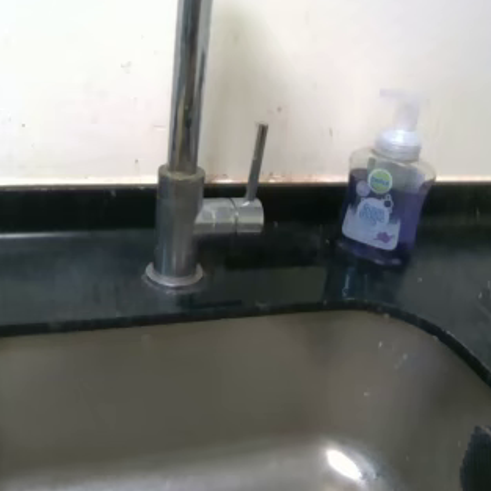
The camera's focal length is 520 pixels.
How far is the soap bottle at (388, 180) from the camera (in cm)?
50.4
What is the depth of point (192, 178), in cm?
39.6
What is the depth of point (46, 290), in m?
0.41
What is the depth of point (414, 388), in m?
0.44
